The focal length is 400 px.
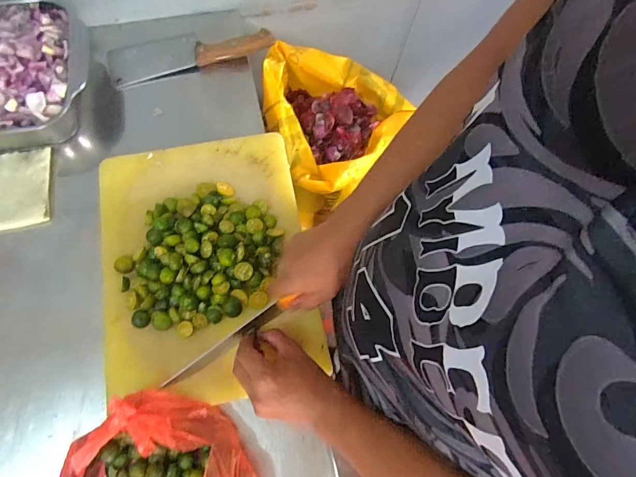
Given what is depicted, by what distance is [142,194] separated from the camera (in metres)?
0.612

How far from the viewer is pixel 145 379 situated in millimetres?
537

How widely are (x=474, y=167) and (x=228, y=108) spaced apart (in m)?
0.672

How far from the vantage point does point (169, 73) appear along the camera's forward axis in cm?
72.2

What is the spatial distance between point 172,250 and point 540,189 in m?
0.491

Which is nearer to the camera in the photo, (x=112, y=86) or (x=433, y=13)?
(x=112, y=86)

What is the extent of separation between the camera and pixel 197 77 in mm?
745

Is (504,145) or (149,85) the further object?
(149,85)

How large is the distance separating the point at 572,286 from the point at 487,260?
0.062 m

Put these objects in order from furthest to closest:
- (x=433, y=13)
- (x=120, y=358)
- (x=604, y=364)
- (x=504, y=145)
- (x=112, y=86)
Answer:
(x=433, y=13) → (x=112, y=86) → (x=120, y=358) → (x=504, y=145) → (x=604, y=364)

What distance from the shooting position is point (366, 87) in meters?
0.811

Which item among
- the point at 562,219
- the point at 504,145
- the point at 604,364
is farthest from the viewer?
the point at 504,145

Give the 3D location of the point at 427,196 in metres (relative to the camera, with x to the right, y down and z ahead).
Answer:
(0.077, -0.030, 0.284)

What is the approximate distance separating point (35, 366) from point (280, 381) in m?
0.366

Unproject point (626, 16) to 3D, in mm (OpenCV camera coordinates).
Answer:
(123, -89, 165)

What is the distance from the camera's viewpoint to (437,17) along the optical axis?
0.959m

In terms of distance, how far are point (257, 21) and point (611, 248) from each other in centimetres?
86.4

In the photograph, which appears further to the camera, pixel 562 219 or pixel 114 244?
pixel 114 244

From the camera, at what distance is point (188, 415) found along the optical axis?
49.6 centimetres

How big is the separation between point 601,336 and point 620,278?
2.2 cm

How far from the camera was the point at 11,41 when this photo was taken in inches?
23.17

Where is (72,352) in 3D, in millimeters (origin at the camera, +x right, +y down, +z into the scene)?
(-354, 165, 559)

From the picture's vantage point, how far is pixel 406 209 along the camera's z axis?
313mm
